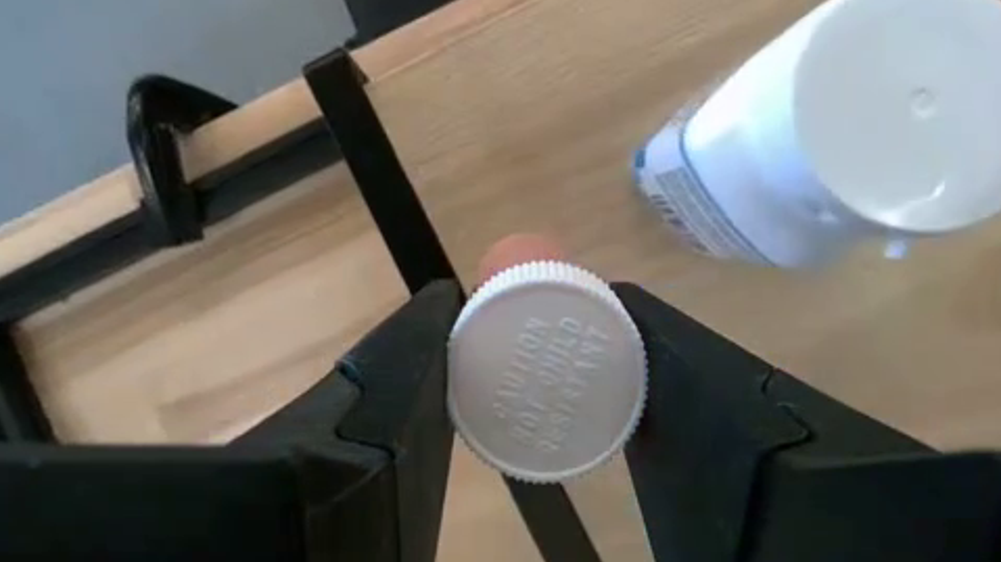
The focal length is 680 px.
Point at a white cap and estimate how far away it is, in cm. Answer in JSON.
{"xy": [548, 366], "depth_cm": 8.9}
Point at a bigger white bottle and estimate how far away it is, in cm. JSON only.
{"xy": [868, 136], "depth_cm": 9.8}
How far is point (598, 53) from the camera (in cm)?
18.3
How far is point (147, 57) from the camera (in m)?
1.213
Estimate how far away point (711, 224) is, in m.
0.140
